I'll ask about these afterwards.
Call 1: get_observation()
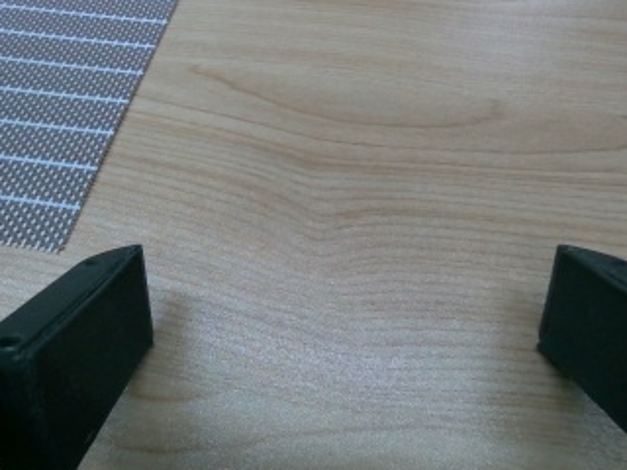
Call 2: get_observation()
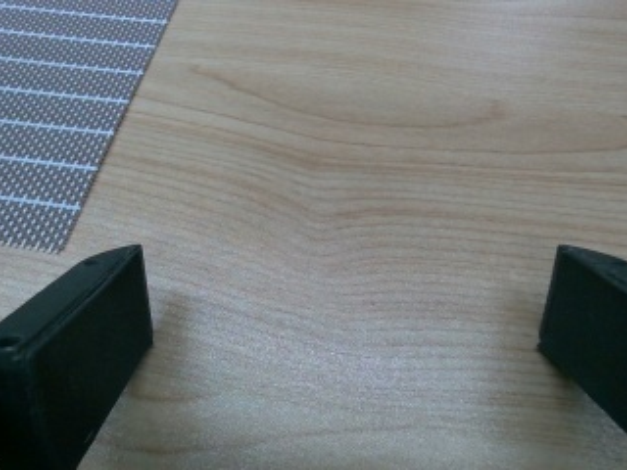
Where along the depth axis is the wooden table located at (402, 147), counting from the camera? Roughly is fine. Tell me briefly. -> It's about 12 cm away.
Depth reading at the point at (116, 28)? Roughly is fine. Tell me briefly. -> About 14 cm.
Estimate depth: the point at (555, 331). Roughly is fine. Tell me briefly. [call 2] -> 8 cm or so.
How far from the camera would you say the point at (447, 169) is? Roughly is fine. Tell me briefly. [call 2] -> About 12 cm from the camera.
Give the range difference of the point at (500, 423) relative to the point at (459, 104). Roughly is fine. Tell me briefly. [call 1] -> -4 cm, approximately.
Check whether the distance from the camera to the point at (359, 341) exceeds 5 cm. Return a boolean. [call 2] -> true
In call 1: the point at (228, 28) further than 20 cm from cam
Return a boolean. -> false
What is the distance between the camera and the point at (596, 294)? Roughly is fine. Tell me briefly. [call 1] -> Depth: 7 cm.
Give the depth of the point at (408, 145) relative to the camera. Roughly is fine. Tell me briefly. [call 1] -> About 12 cm.
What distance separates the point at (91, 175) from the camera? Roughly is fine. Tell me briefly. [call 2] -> Around 12 cm.
